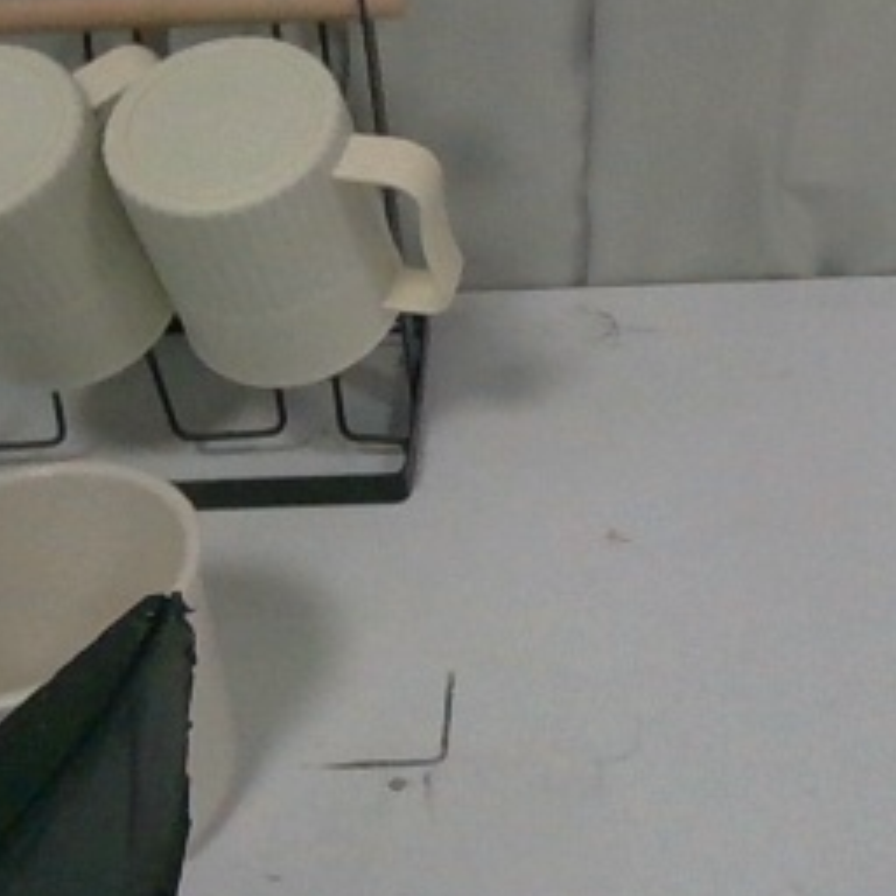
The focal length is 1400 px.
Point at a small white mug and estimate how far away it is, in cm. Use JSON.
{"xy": [250, 183], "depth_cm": 41.5}
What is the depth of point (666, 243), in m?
0.621
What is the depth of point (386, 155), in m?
0.429
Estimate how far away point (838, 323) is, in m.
0.610
